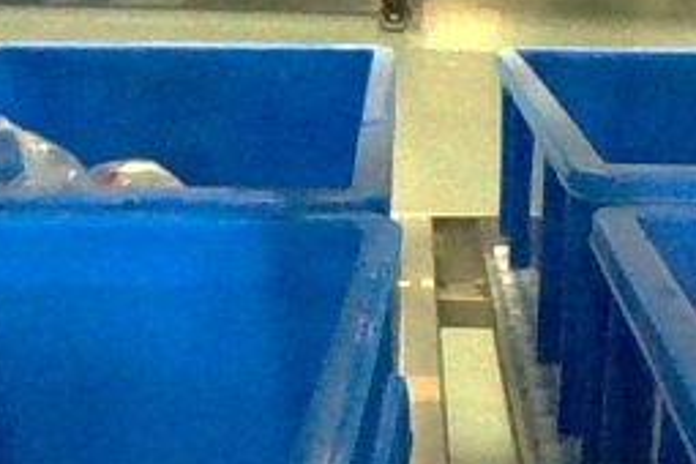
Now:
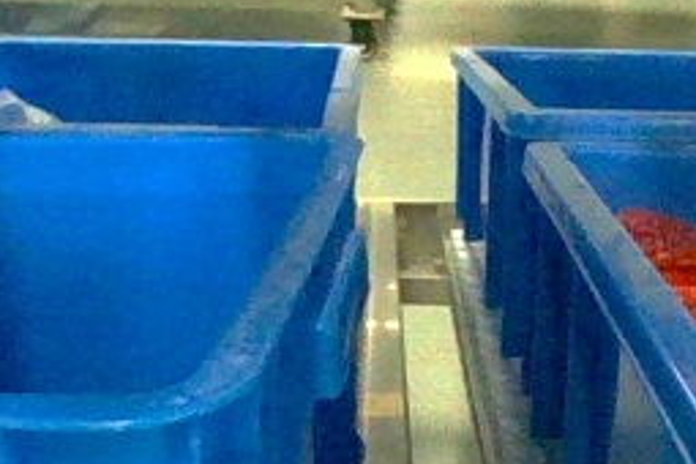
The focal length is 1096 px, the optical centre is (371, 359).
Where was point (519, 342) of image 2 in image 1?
[581, 418]
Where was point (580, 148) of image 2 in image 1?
[656, 215]
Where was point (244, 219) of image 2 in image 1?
[261, 310]
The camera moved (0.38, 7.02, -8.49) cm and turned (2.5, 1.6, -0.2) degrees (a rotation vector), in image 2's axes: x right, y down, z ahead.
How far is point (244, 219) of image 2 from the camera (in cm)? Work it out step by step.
Match in image 1: (261, 310)
Lens distortion: small
With the camera's turn undone = (261, 310) rotated by (-2.5, -1.6, 0.2) degrees = (230, 357)
Disparity in y = 357 - 219 = 138 px
Pixels from centre = 357 - 359 = -2 px
Depth = (focal length × move down - pixels from centre × move ahead) / disparity = (1096 × 7.02 - (-2) × (-8.49)) / 138 = (7693.92 - 16.98) / 138 = 7676.94 / 138 = 55.6 cm
